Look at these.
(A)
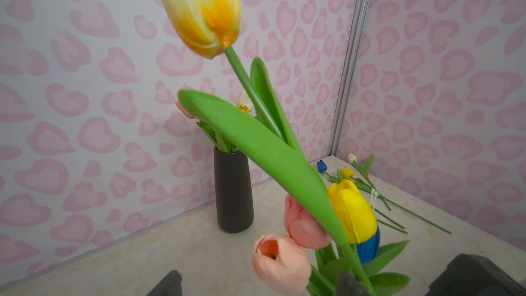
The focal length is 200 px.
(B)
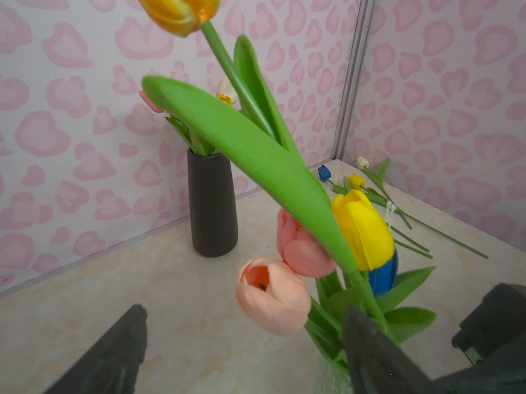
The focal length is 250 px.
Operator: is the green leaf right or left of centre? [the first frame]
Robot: Right
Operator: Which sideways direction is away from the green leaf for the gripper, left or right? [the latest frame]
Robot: Left
